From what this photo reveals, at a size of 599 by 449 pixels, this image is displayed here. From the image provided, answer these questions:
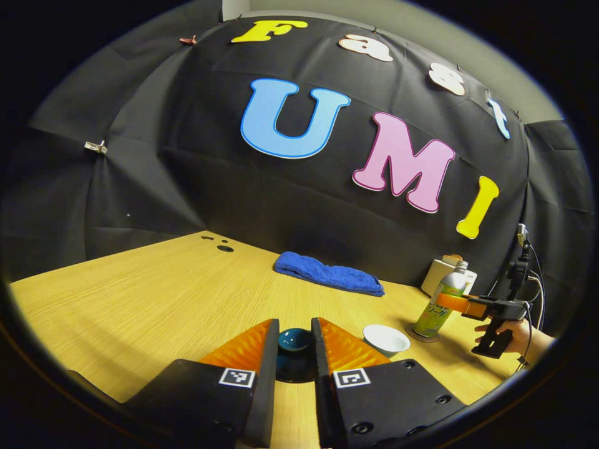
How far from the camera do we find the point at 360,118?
590mm

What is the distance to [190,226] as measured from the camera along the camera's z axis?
71.1 cm

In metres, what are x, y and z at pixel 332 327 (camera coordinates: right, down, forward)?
(0.023, 0.079, 0.119)

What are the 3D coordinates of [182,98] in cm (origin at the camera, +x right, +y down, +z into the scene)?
(-43.5, -53.8, 50.7)

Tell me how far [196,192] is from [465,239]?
3.694ft

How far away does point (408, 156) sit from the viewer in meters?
0.616

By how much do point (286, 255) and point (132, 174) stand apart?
646 millimetres

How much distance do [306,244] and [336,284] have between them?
0.748 feet

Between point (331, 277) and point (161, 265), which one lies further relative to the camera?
point (331, 277)

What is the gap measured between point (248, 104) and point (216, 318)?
26.92 inches

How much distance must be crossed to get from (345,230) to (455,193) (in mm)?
512

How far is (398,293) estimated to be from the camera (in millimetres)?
631

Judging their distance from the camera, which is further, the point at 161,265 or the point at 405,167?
the point at 405,167

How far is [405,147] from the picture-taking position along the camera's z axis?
0.609 meters

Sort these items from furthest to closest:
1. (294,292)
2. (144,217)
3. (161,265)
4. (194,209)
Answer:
1. (194,209)
2. (144,217)
3. (294,292)
4. (161,265)

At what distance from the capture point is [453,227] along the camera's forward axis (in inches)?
26.25

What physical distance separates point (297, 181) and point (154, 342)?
2.037 feet

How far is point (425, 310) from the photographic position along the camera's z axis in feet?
1.085

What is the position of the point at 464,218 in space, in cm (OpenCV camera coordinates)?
(70.9, -3.5, 65.1)

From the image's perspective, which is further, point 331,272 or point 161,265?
point 331,272

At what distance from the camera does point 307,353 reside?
10.1 cm

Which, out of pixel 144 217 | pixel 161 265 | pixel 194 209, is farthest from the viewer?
pixel 194 209

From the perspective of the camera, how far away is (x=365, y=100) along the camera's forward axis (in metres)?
0.570
